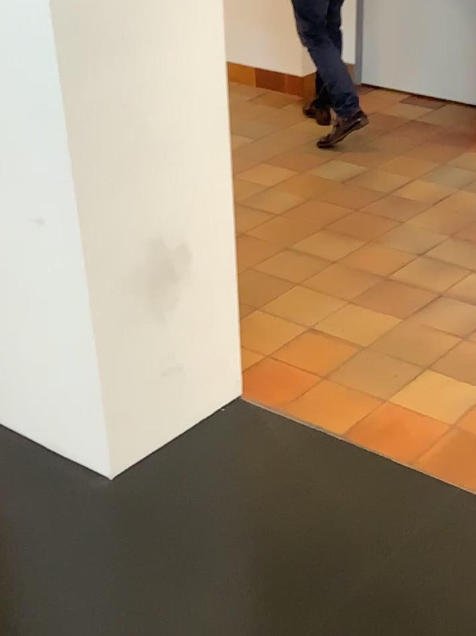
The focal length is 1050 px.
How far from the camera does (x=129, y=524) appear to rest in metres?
2.87

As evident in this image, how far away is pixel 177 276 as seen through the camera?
303cm

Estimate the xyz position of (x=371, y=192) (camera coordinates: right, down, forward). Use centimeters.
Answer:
(63, -59, 496)

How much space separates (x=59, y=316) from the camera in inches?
113

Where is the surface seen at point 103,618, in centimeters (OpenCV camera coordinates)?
(-33, 73, 254)

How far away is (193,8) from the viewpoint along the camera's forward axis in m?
2.77

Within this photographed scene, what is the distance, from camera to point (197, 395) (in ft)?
10.8

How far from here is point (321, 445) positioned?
316 cm

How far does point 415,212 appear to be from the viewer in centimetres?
474

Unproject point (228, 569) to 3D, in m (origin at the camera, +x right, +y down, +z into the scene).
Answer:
(-0.03, 0.65, 2.69)

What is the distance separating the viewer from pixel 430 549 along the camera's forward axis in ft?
8.92

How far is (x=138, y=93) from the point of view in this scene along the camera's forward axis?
2688 mm
